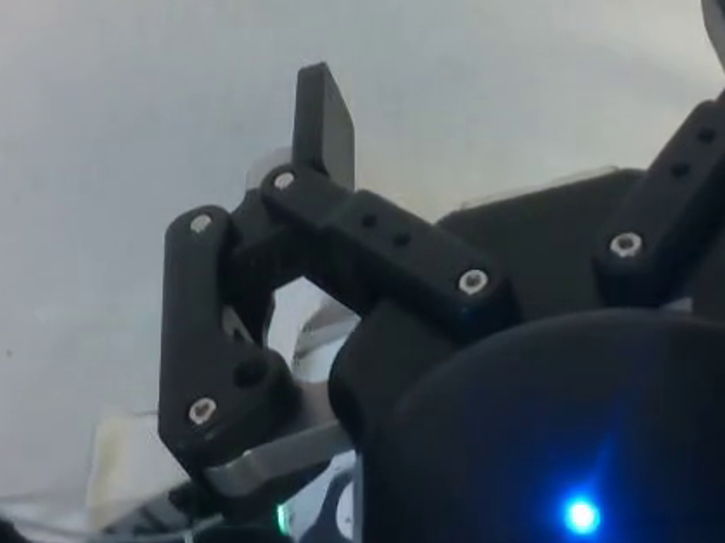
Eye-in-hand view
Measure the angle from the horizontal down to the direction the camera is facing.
41 degrees.

